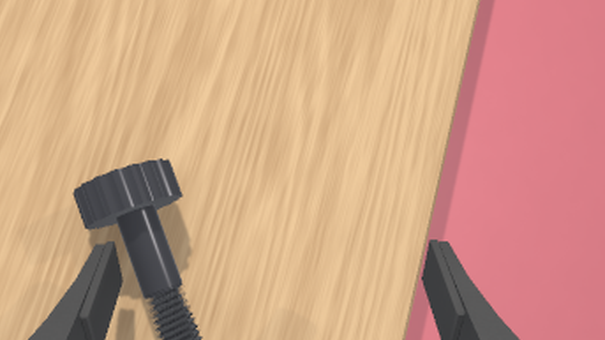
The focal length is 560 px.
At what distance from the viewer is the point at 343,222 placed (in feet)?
0.625

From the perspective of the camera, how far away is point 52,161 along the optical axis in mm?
169

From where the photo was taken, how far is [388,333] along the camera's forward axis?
0.614 ft

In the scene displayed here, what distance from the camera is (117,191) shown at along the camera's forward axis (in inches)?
5.72

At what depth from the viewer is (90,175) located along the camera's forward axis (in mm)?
171

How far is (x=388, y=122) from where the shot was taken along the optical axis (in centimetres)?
20.2

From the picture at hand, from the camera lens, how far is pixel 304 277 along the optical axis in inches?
7.21

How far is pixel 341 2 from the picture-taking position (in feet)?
0.677

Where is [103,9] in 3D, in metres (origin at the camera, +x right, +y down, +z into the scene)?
(-0.066, -0.052, 0.183)
